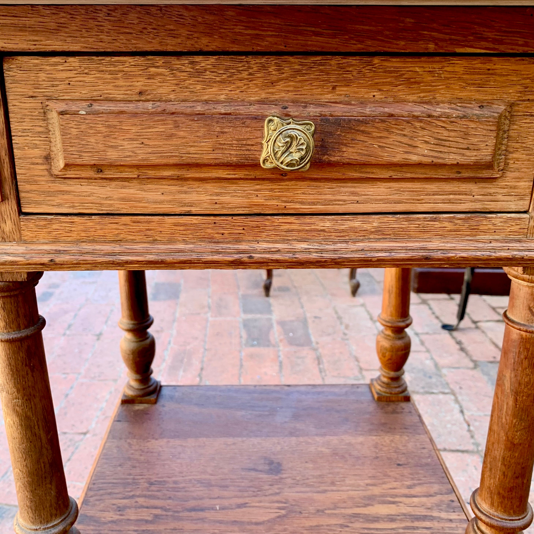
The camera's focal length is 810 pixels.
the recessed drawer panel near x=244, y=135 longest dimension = 29.5 cm
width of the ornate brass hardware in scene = 3.8 cm
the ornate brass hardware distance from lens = 52.5 cm
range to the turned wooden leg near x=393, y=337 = 92.5 cm
